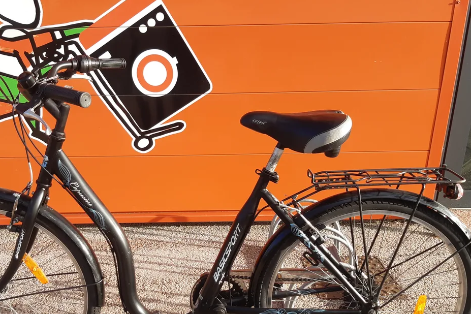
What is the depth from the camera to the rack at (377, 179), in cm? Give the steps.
Edges: (311, 181), (464, 177)
Physical size across the view: about 40.9 cm
Size in pixels = sqrt((464 - 311)^2 + (181 - 177)^2) = 153 px
Focal length: about 490 px
Distance from the camera = focal length * physical size / size in pixels = 490 * 40.9 / 153 = 131.0 cm
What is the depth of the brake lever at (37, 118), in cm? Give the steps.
Edges: (24, 111), (51, 133)
Physical size across the view: about 7.3 cm
Size in pixels = sqrt((51 - 24)^2 + (133 - 111)^2) = 35 px
Distance from the camera = focal length * physical size / size in pixels = 490 * 7.3 / 35 = 102.2 cm
